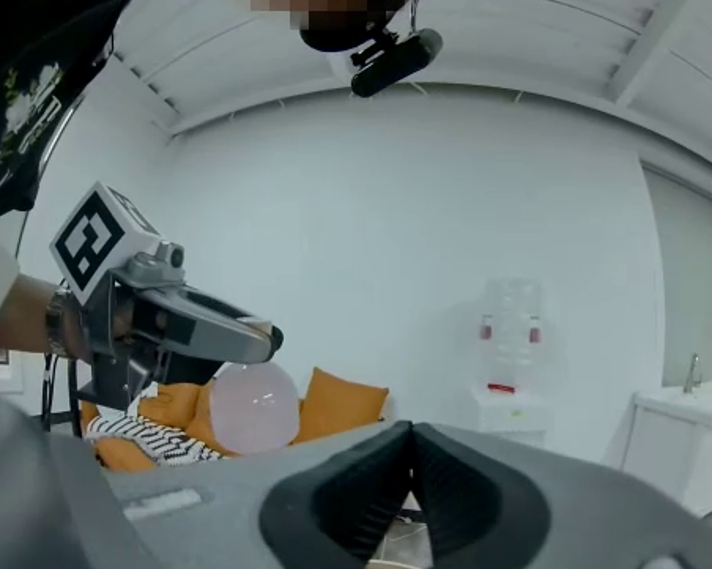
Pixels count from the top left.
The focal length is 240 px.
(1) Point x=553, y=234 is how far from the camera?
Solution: 1.05 meters
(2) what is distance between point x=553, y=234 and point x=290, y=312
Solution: 1.63 meters
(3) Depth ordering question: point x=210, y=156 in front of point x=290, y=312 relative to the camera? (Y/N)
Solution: N
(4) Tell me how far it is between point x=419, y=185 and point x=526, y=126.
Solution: 0.94 meters
